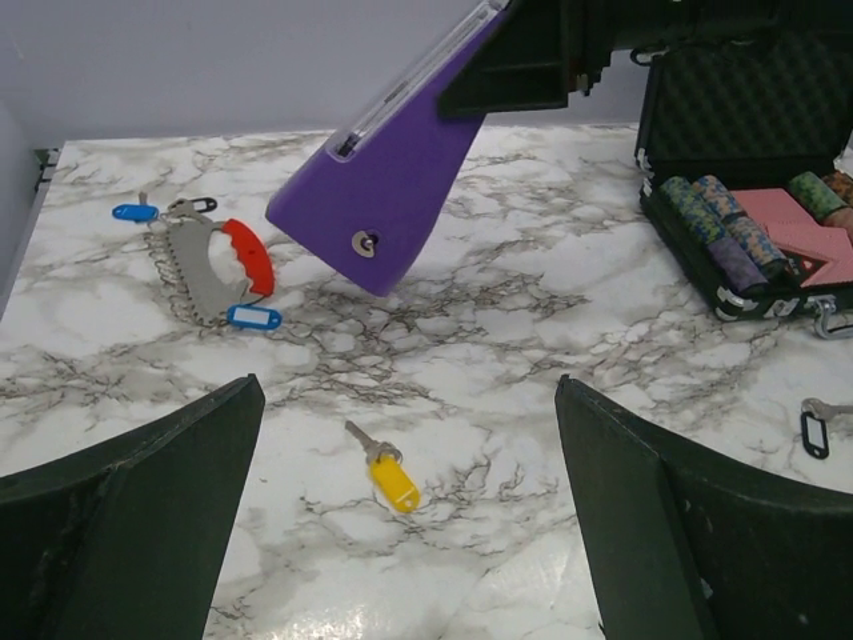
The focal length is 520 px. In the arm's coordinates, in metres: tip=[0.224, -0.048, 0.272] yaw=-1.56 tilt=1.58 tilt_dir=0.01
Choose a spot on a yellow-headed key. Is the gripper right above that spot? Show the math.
Yellow-headed key: at (389, 476)
Going straight down, the gripper lands at: (386, 605)
Error right in the picture: about -0.002 m
Error up in the picture: about 0.088 m
Picture right, in the arm's axes = (cos(yaw), sin(yaw)) = (cos(-1.56), sin(-1.56)) = (0.011, -1.000)
Picture up, in the arm's axes = (-sin(yaw), cos(yaw)) = (1.000, 0.011)
Move = error right * picture right + error up * picture up = -0.002 * (0.011, -1.000) + 0.088 * (1.000, 0.011) = (0.088, 0.003) m
Target = tip + move = (0.224, -0.048) + (0.088, 0.003) = (0.312, -0.045) m
Distance to move = sqrt(0.088^2 + 0.003^2) = 0.088 m
Lined up (within 0.02 m)? 0.088 >= 0.02, so no
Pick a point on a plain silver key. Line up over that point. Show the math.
Plain silver key: at (375, 450)
Going straight down, the gripper lands at: (386, 605)
Error right in the picture: about -0.014 m
Error up in the picture: about 0.110 m
Picture right, in the arm's axes = (cos(yaw), sin(yaw)) = (cos(-1.56), sin(-1.56)) = (0.011, -1.000)
Picture up, in the arm's axes = (-sin(yaw), cos(yaw)) = (1.000, 0.011)
Move = error right * picture right + error up * picture up = -0.014 * (0.011, -1.000) + 0.110 * (1.000, 0.011) = (0.110, 0.015) m
Target = tip + move = (0.224, -0.048) + (0.110, 0.015) = (0.334, -0.033) m
Distance to move = sqrt(0.110^2 + 0.015^2) = 0.111 m
Already lined up (within 0.02 m)? 0.111 >= 0.02, so no
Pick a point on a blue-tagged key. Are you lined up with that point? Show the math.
Blue-tagged key: at (247, 316)
Going straight down, the gripper lands at: (386, 605)
Error right in the picture: about -0.138 m
Error up in the picture: about 0.234 m
Picture right, in the arm's axes = (cos(yaw), sin(yaw)) = (cos(-1.56), sin(-1.56)) = (0.011, -1.000)
Picture up, in the arm's axes = (-sin(yaw), cos(yaw)) = (1.000, 0.011)
Move = error right * picture right + error up * picture up = -0.138 * (0.011, -1.000) + 0.234 * (1.000, 0.011) = (0.232, 0.141) m
Target = tip + move = (0.224, -0.048) + (0.232, 0.141) = (0.456, 0.093) m
Distance to move = sqrt(0.232^2 + 0.141^2) = 0.271 m
Lined up (within 0.02 m)? 0.271 >= 0.02, so no
